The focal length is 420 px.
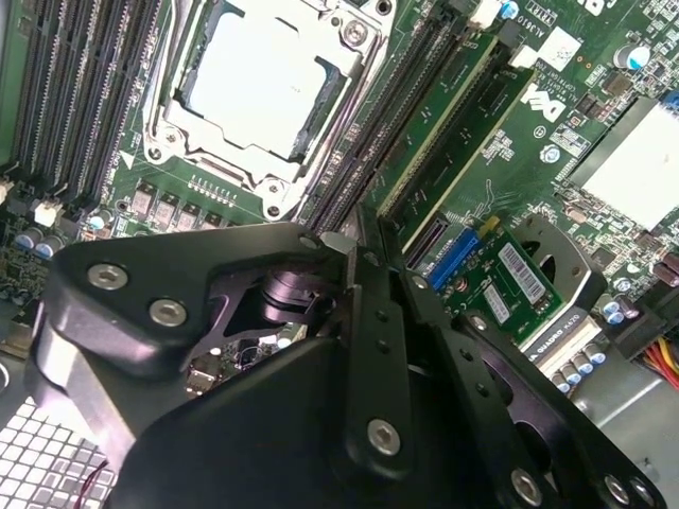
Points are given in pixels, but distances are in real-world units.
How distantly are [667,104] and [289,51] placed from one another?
15.2 centimetres

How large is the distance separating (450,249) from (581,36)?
3.98 inches

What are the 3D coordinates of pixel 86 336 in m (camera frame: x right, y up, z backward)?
(-0.041, -0.014, -0.068)

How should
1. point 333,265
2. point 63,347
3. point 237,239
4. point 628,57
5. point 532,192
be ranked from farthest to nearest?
point 532,192, point 628,57, point 333,265, point 237,239, point 63,347

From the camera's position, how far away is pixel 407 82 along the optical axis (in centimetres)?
16.4

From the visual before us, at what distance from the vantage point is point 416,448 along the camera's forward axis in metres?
0.072

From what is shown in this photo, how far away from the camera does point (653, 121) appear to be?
167 mm

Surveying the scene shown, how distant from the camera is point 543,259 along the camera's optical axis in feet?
0.508

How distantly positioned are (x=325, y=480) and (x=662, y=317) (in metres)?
0.218

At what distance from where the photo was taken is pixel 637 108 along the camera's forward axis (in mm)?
168

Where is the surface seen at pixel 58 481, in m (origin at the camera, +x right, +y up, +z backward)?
(-0.117, -0.097, -0.174)

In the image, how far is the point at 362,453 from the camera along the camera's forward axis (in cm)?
6.1

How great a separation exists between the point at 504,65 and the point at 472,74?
0.019 meters

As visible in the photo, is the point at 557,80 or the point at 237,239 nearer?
the point at 237,239

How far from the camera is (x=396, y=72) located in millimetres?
163

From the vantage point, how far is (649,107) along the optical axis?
165 millimetres

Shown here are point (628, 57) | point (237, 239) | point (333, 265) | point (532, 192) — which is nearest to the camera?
point (237, 239)

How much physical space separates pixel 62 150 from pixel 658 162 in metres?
0.253

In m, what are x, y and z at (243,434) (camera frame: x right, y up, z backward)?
(-0.014, -0.028, -0.063)

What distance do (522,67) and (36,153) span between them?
19.6cm

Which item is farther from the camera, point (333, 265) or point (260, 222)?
point (260, 222)

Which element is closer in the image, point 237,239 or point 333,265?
point 237,239

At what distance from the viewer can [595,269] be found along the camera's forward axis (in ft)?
0.454
